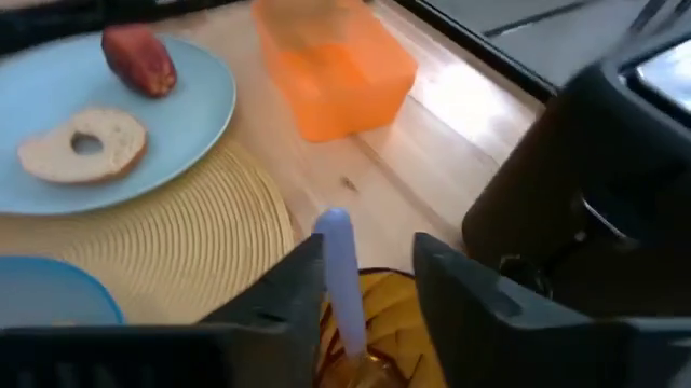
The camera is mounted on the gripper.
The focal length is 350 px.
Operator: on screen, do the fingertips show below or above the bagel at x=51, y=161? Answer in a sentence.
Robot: In the 2D image, the fingertips are below the bagel at x=51, y=161.
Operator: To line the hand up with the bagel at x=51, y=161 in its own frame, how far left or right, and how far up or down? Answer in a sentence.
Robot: Move 267 mm left and 26 mm down.
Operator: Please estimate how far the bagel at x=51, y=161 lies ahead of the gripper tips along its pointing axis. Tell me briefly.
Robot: Still 201 mm.
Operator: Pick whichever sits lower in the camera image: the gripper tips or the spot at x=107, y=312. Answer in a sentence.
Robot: The spot at x=107, y=312 is lower in the camera image.
